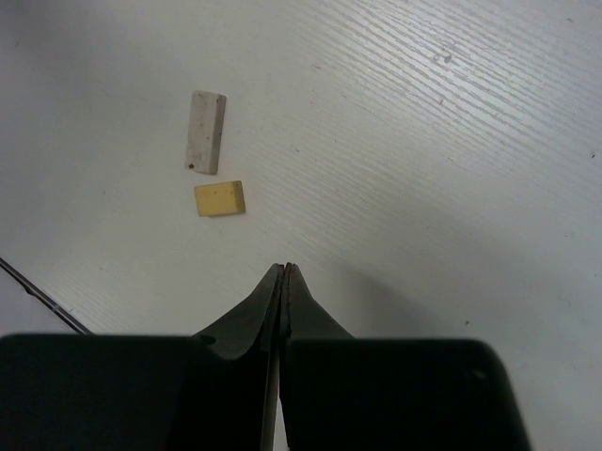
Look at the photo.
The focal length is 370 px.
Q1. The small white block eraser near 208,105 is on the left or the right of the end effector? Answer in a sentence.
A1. To grasp the small white block eraser near 208,105, the jaws have to slide left.

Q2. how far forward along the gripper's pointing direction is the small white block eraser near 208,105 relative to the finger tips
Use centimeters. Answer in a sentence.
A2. The gripper's remaining advance to be level with the small white block eraser near 208,105 is 13.8 centimeters.

